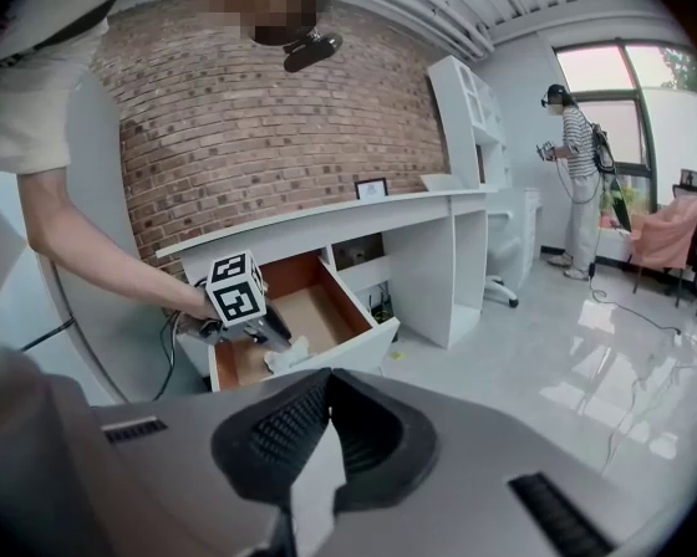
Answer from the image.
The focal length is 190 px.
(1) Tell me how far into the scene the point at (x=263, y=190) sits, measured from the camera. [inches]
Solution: Estimated at 31.1 inches.
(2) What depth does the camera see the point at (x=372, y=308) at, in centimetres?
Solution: It's about 117.5 centimetres away.
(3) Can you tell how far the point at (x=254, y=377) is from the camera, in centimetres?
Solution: It's 34.8 centimetres away.
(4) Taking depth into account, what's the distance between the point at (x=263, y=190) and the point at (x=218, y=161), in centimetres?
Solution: Around 25.4 centimetres, point to point.
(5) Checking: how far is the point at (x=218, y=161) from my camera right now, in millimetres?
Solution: The point at (x=218, y=161) sits about 650 millimetres away.
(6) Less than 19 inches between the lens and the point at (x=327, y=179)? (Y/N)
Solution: N
